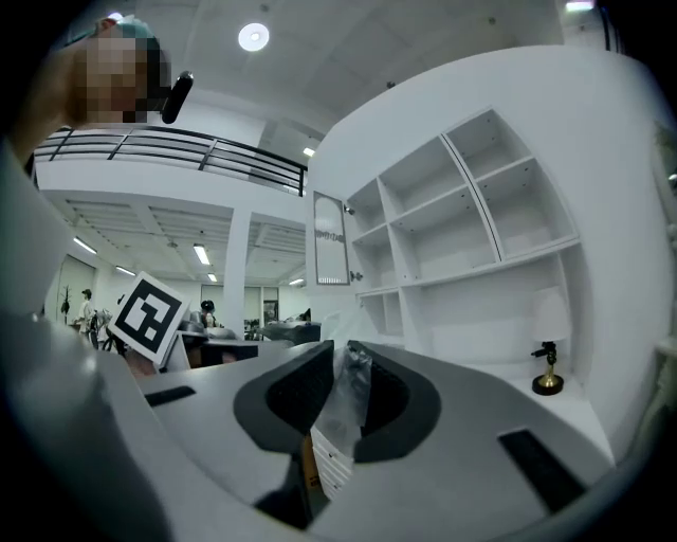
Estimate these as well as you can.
For the point at [463, 264] versus the point at [420, 244], the deeper object is the point at [420, 244].
Looking at the point at [358, 268] and the point at [449, 201], the camera sits closer to the point at [449, 201].
The depth at the point at [363, 212] is 116 centimetres.
Relative to the camera, the point at [452, 361] sits at a depth of 66 centimetres.
The point at [415, 187] is at a depth of 91 centimetres.
Straight-line distance, the point at [363, 212] to the point at [358, 268]: 47 centimetres.
The actual distance between the point at [449, 201] and the point at [420, 244] is close to 32 centimetres.
